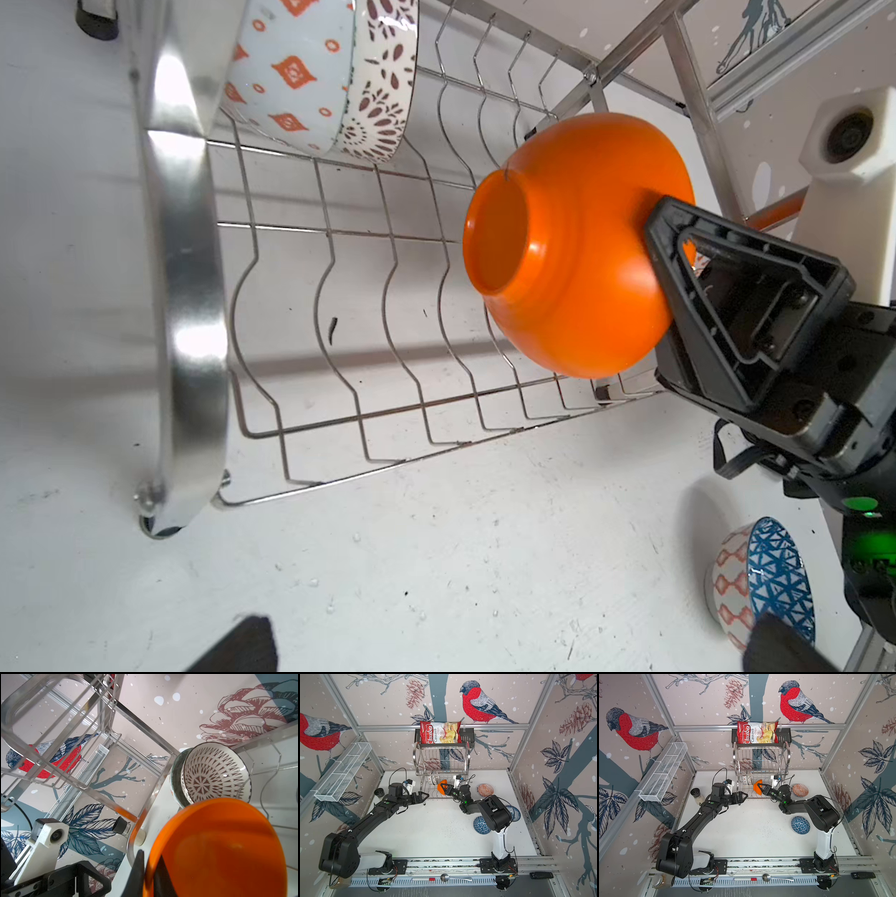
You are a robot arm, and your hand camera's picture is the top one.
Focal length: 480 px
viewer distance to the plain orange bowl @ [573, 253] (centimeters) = 17.6
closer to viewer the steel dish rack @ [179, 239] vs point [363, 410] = steel dish rack @ [179, 239]
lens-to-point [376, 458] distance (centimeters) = 27.4
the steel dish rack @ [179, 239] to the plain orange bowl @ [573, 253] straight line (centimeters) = 12.3
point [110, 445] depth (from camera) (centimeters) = 21.6
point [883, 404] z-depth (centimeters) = 15.1
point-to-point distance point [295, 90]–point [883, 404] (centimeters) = 23.5
